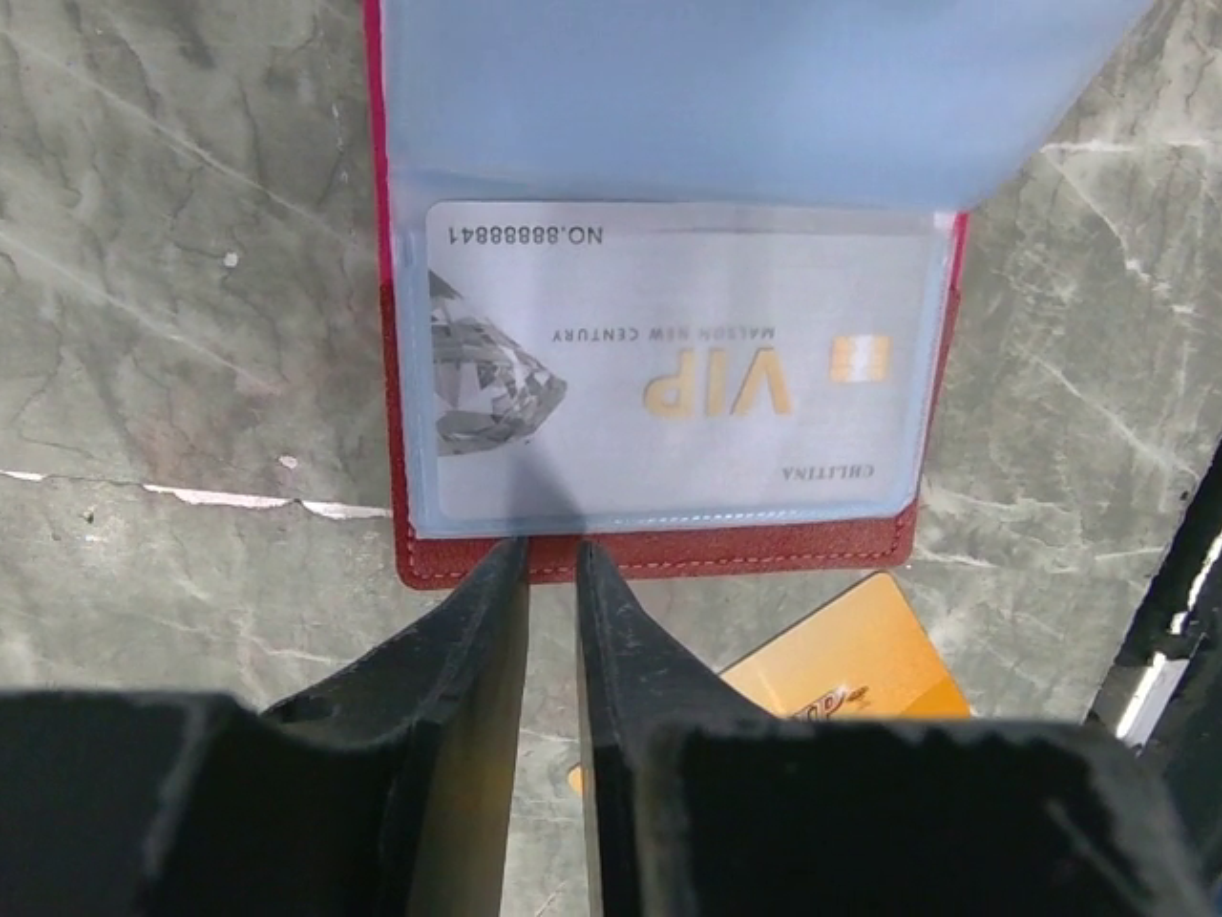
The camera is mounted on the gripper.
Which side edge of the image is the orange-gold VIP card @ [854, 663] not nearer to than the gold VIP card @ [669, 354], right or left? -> left
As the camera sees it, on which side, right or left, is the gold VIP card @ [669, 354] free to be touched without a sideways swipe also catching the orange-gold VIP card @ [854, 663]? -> left
